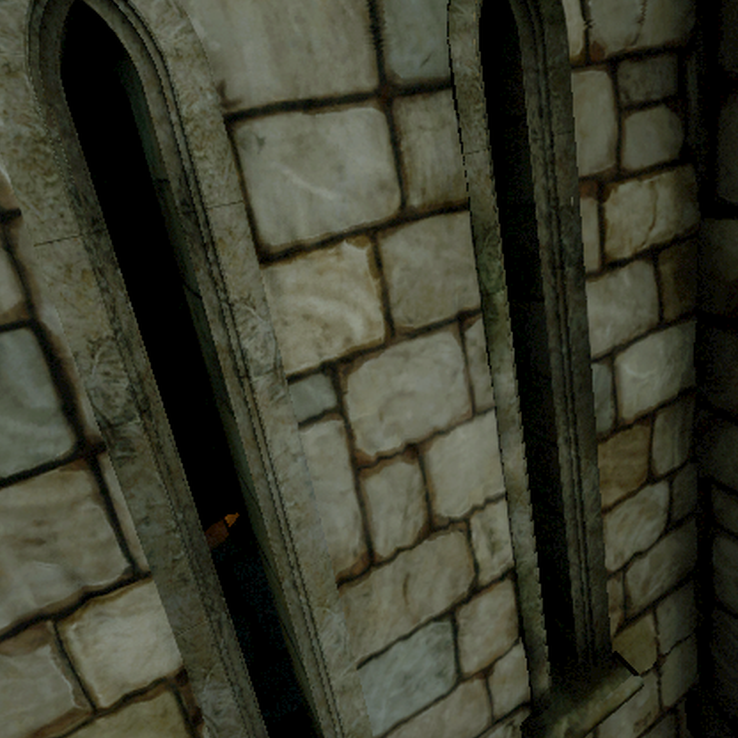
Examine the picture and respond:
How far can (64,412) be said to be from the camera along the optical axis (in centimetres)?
117

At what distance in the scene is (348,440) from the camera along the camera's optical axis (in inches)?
58.6

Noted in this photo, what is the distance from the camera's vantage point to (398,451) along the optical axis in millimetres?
1557

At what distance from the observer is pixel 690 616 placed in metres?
2.52

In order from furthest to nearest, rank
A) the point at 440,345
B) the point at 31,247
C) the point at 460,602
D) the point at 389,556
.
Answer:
the point at 460,602 > the point at 389,556 > the point at 440,345 > the point at 31,247

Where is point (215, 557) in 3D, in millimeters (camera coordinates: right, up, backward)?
(-3049, -3713, -12183)

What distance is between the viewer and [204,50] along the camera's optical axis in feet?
3.51

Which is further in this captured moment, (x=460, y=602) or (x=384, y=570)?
(x=460, y=602)

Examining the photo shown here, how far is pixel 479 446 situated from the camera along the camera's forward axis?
5.55 ft

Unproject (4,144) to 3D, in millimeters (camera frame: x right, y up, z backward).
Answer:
(-630, 393, -977)

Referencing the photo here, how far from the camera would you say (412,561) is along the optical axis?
67.0 inches

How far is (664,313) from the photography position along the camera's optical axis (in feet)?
6.27

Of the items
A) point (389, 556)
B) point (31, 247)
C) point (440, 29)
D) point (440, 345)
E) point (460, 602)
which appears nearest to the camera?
point (31, 247)

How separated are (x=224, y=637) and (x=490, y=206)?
4.21ft

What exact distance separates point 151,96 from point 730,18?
1645 millimetres

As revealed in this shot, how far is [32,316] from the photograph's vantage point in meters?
1.10

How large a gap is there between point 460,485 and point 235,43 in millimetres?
1279

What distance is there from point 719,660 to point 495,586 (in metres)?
1.37

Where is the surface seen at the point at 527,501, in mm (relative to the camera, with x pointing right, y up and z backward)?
(516, -414, -1869)

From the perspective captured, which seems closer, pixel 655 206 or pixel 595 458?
pixel 655 206

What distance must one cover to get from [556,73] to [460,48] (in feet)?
1.05

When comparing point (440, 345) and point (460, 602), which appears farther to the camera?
point (460, 602)

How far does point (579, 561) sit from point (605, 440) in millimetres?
467
